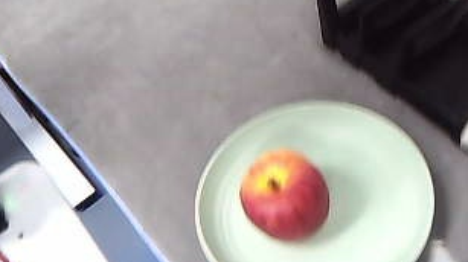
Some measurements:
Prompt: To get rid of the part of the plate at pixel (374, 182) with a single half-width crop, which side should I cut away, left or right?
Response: right

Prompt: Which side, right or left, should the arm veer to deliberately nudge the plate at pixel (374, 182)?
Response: right

